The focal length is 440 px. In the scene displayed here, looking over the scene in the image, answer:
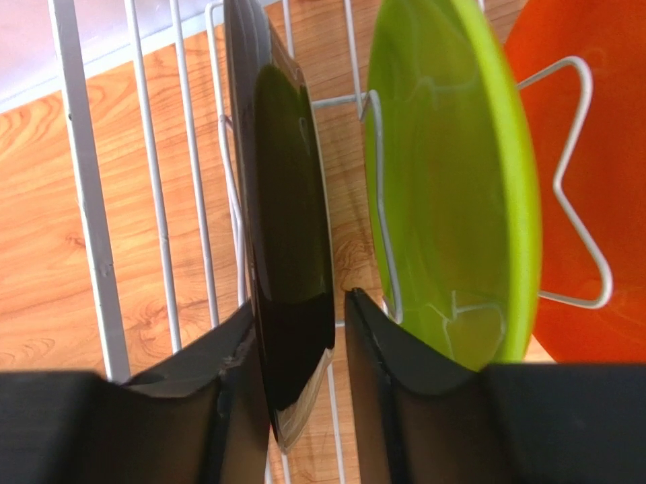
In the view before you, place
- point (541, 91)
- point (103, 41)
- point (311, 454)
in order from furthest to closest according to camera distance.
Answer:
1. point (311, 454)
2. point (103, 41)
3. point (541, 91)

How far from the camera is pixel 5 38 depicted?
0.21 m

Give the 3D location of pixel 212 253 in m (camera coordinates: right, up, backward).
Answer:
(-0.063, -0.006, -0.246)

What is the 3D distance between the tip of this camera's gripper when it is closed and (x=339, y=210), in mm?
92

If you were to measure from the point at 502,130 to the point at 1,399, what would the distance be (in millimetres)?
98

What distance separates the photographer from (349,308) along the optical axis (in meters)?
0.12

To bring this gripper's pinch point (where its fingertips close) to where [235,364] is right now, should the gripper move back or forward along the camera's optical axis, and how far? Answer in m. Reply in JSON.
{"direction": "back", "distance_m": 0.071}

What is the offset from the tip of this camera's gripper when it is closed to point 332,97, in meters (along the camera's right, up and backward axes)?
(0.010, 0.093, -0.079)

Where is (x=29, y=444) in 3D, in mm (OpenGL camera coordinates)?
(-21, -15, -31)

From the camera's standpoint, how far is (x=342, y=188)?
0.23 m

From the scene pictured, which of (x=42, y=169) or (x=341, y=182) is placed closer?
(x=341, y=182)

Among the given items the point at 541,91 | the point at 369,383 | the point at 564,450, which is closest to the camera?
the point at 564,450

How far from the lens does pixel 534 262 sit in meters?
0.10

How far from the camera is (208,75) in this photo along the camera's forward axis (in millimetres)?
236

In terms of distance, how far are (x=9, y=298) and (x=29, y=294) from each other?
0.052 feet

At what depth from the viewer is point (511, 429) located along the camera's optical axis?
0.03 metres

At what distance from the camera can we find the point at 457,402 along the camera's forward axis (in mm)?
38

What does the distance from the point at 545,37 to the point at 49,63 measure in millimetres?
251

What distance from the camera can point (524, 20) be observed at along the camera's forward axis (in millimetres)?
180

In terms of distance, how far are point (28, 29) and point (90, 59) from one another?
0.113 ft

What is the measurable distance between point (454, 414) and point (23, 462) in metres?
0.03

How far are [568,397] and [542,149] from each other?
0.18 metres

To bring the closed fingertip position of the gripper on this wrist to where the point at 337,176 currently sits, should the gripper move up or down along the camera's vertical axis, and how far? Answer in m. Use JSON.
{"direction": "up", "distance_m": 0.052}

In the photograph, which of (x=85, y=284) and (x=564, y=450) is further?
(x=85, y=284)

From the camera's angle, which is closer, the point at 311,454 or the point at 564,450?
the point at 564,450

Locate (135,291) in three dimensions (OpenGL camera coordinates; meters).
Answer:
(-0.112, -0.030, -0.256)

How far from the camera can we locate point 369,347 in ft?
0.29
